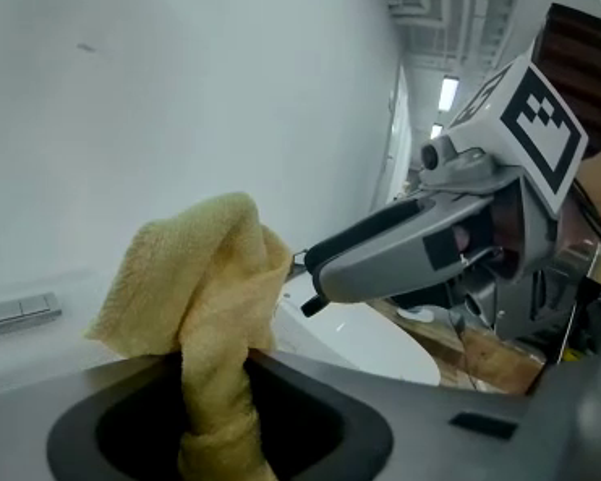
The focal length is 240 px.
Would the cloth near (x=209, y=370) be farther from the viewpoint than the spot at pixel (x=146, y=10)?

No.

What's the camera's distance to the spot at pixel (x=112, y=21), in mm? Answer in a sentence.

From where the picture was taken, the spot at pixel (x=112, y=21) is about 221mm away.

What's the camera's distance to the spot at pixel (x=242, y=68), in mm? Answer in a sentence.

From the lens, the spot at pixel (x=242, y=68) is about 510mm away.

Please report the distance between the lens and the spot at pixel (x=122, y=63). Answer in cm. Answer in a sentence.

The camera is separated from the spot at pixel (x=122, y=63) by 26.4cm.

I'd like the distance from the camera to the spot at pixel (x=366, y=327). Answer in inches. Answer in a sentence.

The spot at pixel (x=366, y=327) appears at a camera distance of 34.2in.

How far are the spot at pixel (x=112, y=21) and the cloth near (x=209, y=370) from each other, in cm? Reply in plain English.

Straight-line distance, the spot at pixel (x=112, y=21) to the cloth near (x=209, y=370): 48.0cm.

